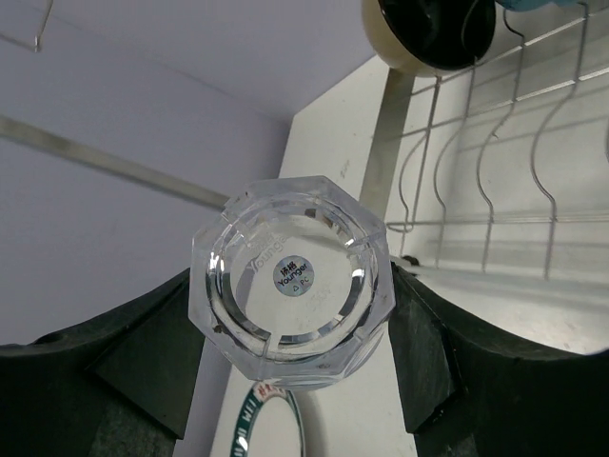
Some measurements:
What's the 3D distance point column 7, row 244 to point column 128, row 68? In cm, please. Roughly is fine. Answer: 35
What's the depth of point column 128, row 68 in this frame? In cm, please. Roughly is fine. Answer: 66
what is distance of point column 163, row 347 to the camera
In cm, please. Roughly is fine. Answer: 9
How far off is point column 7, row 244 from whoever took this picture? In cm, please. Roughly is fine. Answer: 56
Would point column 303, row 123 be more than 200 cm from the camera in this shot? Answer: No
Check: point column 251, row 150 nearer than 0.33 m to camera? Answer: No
